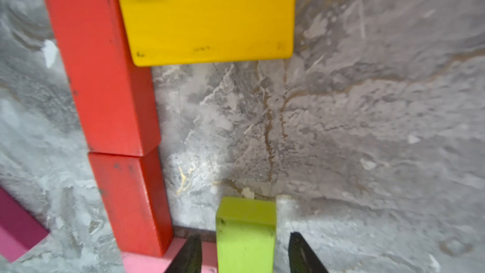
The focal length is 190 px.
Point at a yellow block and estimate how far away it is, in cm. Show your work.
Pixel: (202, 12)
Endpoints: (122, 14), (294, 14)
Apparent size = 294 − 122 = 172 px
Real size ≈ 5.8 cm
Distance from the camera = focal length × real size / apparent size = 190 × 5.8 / 172 = 6.4 cm
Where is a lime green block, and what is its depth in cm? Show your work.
Pixel: (245, 218)
Endpoints: (217, 249), (273, 254)
Apparent size = √((273 − 217)² + (254 − 249)²) = 56 px
Real size ≈ 2.9 cm
Distance from the camera = focal length × real size / apparent size = 190 × 2.9 / 56 = 9.8 cm
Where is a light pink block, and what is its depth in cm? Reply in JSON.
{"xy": [145, 269], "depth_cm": 11.6}
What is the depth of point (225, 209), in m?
0.097
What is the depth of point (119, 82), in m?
0.076
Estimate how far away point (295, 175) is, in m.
0.096
